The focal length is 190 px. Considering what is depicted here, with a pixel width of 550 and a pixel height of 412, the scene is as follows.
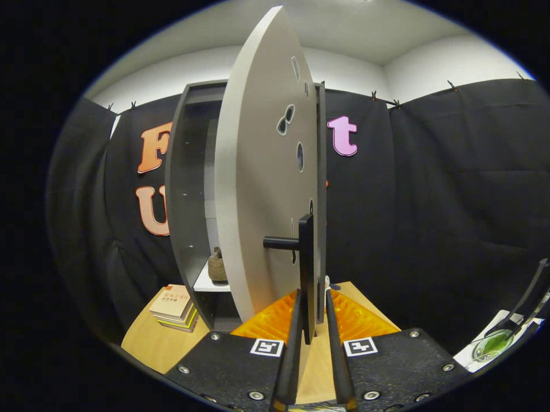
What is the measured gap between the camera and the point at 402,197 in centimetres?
90.9

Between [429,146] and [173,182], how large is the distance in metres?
1.13

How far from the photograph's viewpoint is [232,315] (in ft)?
1.74

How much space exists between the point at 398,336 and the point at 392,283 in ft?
4.11

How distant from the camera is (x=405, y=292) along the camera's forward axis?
84.1cm

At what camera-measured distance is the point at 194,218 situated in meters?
0.59

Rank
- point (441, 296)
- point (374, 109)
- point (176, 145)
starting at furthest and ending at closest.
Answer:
point (374, 109) → point (441, 296) → point (176, 145)

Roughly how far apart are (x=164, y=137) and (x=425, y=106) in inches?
55.23

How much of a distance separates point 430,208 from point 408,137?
494 mm

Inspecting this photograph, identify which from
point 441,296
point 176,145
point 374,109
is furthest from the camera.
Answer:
point 374,109

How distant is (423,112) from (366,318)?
3.877ft

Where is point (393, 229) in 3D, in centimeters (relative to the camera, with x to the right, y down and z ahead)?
(69.5, 15.6, 94.2)

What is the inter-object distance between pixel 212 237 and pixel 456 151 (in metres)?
1.20

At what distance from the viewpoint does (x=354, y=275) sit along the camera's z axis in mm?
954

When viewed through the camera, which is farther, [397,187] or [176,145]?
[397,187]

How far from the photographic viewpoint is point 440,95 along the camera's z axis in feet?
1.71

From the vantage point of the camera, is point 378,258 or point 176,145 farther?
point 378,258

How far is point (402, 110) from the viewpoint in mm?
817

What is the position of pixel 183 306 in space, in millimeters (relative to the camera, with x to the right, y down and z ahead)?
(-379, 426, 559)

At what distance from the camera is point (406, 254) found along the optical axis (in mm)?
870

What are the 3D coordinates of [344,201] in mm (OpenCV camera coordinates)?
(350, -27, 905)

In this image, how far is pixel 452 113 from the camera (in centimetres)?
49.0
